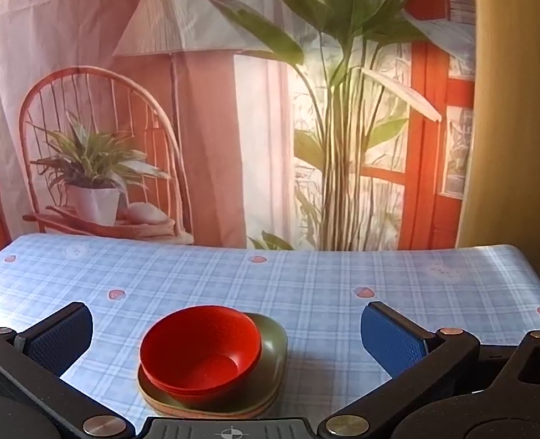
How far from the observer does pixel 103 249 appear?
698 mm

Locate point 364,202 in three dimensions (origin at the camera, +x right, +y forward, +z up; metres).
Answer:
(0.163, 0.698, 0.028)

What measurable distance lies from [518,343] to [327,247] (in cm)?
39.6

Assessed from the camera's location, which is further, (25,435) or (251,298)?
(251,298)

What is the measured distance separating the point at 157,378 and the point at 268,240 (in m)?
0.45

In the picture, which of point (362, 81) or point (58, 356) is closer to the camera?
point (58, 356)

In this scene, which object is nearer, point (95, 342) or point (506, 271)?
point (95, 342)

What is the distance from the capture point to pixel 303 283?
58.8 centimetres

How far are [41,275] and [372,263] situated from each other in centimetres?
54.1

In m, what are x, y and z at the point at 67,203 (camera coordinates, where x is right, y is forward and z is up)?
(-0.455, 0.859, 0.033)

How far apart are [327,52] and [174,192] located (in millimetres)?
389

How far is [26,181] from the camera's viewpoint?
87.0 cm

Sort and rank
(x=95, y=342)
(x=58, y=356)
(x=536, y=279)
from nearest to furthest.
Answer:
(x=58, y=356) < (x=95, y=342) < (x=536, y=279)

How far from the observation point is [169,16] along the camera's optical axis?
24.45 inches

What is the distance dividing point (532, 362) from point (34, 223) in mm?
1067

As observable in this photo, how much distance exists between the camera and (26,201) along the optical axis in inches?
35.50

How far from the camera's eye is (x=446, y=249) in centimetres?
68.1

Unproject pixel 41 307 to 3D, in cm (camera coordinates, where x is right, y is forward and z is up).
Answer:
(-33.6, 54.0, -13.4)

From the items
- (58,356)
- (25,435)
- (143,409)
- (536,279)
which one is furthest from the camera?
(536,279)

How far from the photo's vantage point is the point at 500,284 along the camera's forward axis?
0.55 metres

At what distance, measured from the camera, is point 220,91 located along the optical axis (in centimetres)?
66.9

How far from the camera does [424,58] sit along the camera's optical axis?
0.57m

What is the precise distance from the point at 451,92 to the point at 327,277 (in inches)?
13.56
